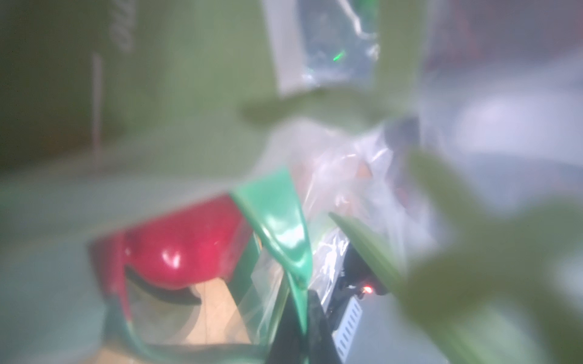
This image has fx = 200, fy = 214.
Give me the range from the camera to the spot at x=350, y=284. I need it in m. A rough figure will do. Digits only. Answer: 0.36
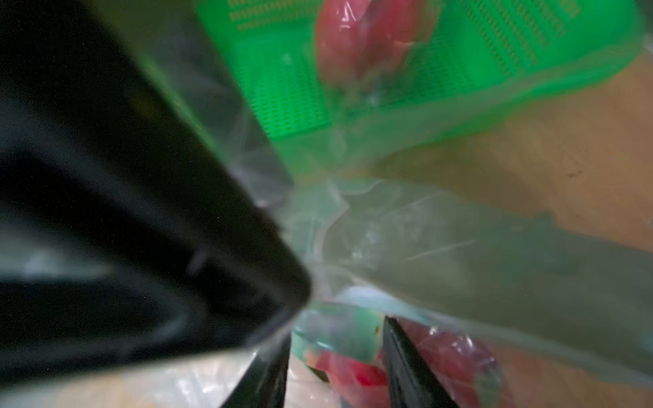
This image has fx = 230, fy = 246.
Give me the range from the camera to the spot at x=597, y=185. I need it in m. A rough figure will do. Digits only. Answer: 0.21
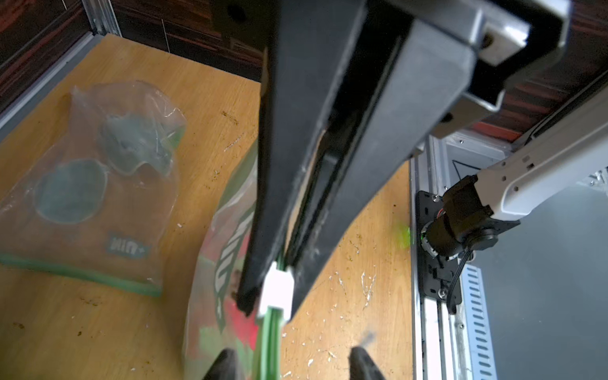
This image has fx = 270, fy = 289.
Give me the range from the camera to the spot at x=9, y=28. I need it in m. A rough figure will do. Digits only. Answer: 0.42
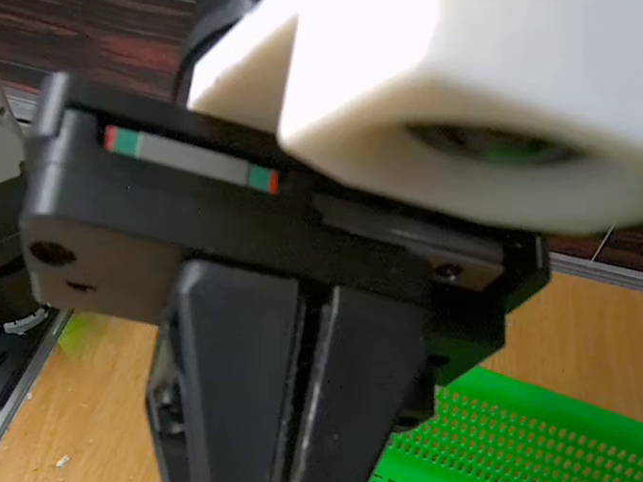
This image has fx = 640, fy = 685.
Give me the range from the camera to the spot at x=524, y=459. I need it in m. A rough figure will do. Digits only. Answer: 0.48
